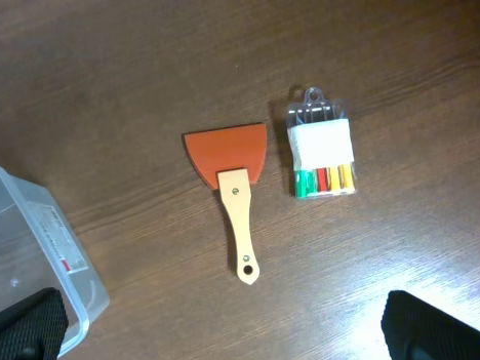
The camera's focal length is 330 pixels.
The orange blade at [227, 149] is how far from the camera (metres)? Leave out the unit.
0.394
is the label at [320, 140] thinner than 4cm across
No
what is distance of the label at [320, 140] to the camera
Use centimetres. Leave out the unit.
36.9
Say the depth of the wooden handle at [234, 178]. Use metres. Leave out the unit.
0.382
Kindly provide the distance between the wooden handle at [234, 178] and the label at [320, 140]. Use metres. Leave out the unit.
0.105
